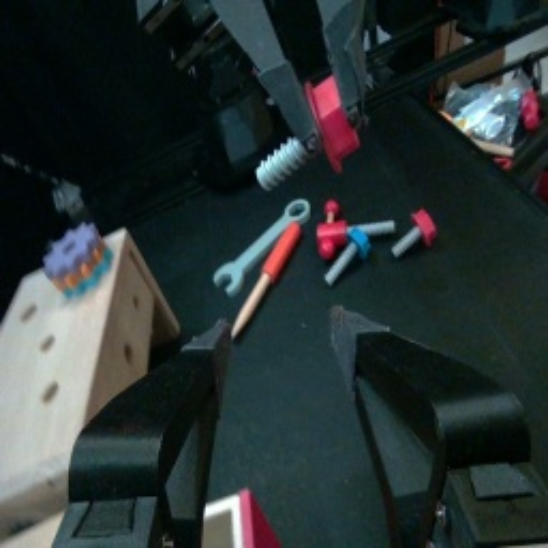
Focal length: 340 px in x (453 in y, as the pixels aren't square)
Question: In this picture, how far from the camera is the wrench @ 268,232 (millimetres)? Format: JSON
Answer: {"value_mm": 520}

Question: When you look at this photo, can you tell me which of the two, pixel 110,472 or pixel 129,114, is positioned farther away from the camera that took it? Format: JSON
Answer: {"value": "pixel 129,114"}

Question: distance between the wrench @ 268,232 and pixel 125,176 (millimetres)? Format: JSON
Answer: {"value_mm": 473}

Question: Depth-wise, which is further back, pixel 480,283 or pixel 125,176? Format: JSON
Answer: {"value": "pixel 125,176"}

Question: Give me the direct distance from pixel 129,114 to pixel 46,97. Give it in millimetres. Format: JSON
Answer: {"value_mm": 165}

